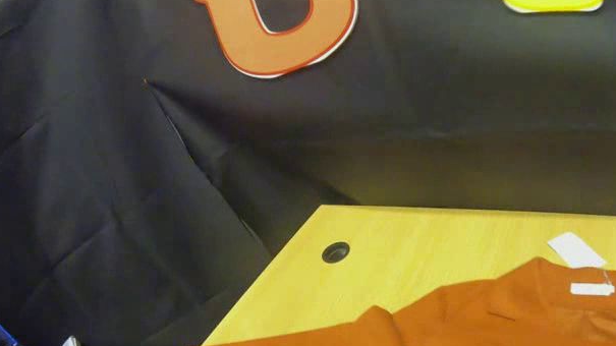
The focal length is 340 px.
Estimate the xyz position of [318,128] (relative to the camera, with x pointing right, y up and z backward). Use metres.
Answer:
(0.014, 0.081, -0.521)

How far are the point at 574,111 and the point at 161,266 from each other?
1057mm

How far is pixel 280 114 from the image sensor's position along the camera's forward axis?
52.8 centimetres

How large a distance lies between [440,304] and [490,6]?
17.23 inches

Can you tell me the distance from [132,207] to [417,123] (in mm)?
737

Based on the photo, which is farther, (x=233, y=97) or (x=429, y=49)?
(x=233, y=97)

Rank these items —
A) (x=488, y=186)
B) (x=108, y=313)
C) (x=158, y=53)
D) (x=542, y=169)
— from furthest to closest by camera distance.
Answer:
(x=108, y=313) → (x=158, y=53) → (x=488, y=186) → (x=542, y=169)

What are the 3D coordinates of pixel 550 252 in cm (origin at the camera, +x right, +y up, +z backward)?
(34.2, -11.5, -35.9)

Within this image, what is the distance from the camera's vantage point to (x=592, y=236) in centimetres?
34.3

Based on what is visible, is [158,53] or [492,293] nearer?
[492,293]

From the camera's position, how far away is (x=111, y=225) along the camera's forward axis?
0.844m

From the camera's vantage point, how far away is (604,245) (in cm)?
31.6

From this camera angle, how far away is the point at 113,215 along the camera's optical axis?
822mm

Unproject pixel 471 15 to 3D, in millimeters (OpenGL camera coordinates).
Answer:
(182, 233, -325)

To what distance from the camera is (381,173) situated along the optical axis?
540 millimetres

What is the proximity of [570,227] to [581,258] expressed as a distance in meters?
0.077

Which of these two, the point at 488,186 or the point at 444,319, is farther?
the point at 488,186

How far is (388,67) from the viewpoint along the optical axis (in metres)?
0.415

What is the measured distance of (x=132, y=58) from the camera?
1.847 ft

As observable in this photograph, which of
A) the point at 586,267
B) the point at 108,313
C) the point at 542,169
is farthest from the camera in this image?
the point at 108,313

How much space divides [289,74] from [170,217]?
0.536m

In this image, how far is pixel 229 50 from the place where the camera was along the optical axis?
0.491 metres

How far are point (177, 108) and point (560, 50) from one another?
64.9 centimetres
